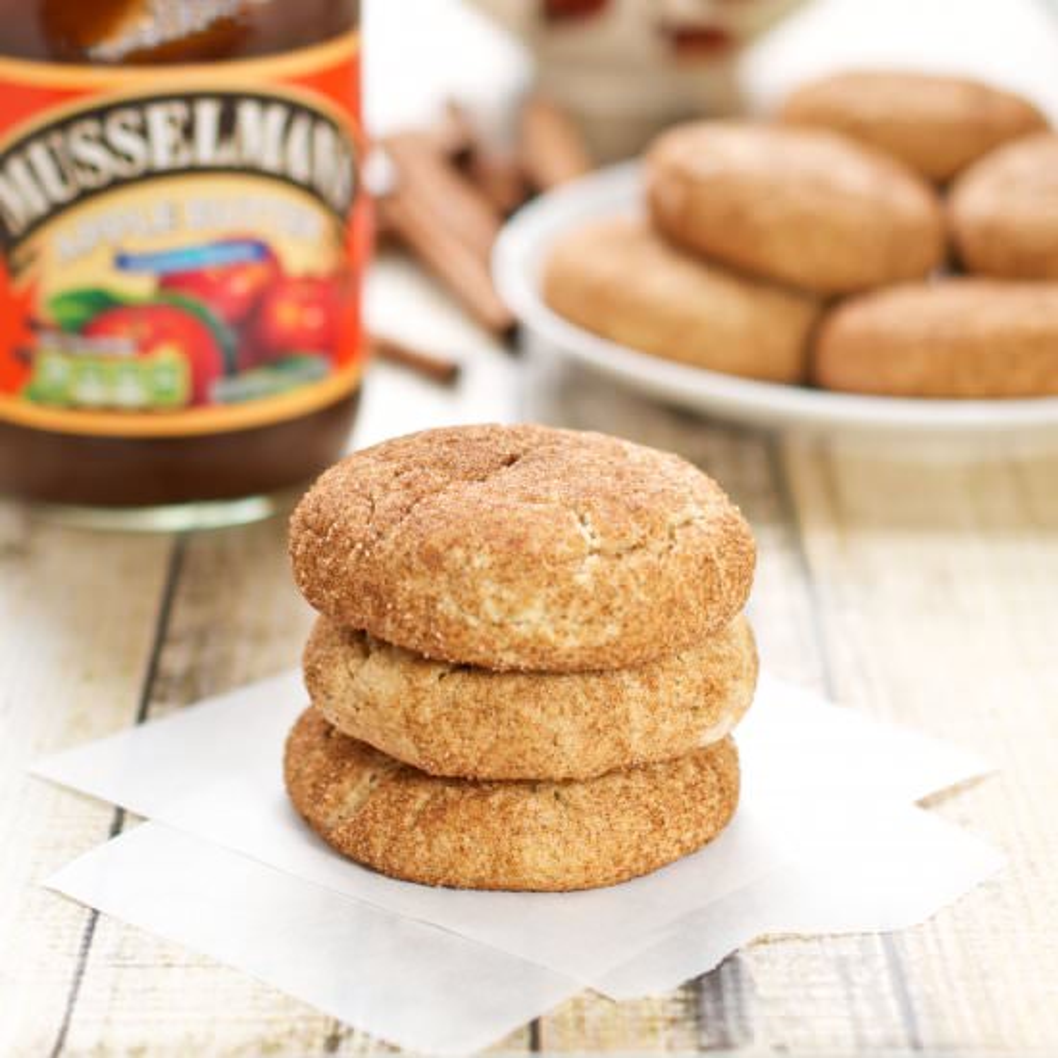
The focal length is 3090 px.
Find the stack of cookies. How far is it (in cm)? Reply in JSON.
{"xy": [520, 656], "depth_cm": 44.4}
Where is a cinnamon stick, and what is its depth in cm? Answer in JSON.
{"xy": [447, 256], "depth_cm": 71.9}
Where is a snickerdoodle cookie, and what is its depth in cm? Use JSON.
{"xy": [522, 549], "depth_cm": 44.4}
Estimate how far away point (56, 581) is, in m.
0.57
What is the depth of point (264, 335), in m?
0.57
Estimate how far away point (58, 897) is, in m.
0.46
